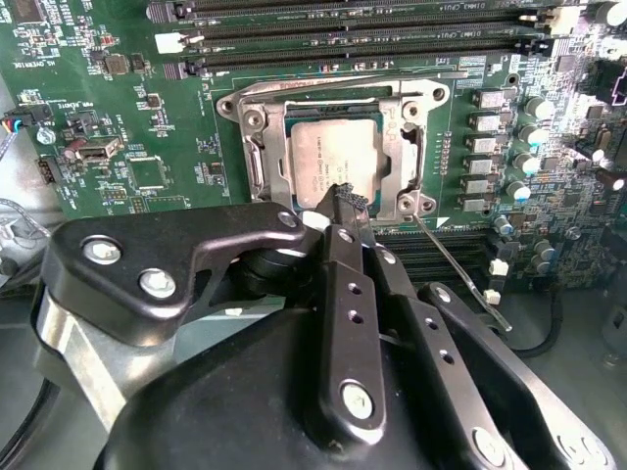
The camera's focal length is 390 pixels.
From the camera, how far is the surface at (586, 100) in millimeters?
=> 173
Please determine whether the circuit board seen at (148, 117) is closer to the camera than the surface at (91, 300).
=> no
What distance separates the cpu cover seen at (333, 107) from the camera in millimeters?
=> 173
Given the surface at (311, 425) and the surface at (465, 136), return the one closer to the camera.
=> surface at (311, 425)
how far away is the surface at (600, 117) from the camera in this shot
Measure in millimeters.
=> 177
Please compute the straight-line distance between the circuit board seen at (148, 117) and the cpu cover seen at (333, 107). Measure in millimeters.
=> 85
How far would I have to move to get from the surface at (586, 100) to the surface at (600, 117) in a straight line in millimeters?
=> 12
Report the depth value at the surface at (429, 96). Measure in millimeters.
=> 170
